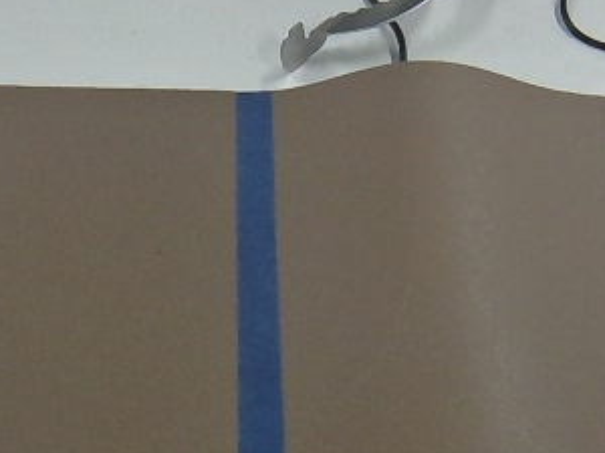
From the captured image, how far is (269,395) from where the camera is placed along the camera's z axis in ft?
0.68

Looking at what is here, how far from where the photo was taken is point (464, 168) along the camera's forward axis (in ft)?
0.84

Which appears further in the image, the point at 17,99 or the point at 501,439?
the point at 17,99

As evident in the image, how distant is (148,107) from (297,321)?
8.3cm

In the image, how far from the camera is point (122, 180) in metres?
0.25

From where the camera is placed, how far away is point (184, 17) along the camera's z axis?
1.513 ft

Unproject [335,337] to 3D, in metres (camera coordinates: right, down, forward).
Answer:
(0.008, 0.026, 0.220)

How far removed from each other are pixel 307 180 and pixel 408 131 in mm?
32

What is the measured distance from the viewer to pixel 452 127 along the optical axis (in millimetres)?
263

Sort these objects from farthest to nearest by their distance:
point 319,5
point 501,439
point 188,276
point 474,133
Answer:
point 319,5
point 474,133
point 188,276
point 501,439

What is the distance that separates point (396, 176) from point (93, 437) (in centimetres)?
10.6

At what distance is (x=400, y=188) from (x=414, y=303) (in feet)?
0.12

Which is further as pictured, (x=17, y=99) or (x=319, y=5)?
(x=319, y=5)

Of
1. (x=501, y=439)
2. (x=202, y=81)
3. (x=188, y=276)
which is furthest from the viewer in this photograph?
(x=202, y=81)

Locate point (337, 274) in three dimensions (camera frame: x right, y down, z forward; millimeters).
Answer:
(9, 12, 232)

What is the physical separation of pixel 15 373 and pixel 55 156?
6.8 centimetres

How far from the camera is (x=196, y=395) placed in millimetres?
208

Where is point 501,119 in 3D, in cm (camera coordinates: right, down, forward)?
(5.6, -3.0, 26.7)

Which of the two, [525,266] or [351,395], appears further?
[525,266]

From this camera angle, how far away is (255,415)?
0.673 ft

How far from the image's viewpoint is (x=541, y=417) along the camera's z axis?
209 millimetres

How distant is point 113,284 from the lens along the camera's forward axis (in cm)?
22.7

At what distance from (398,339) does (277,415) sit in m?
0.04
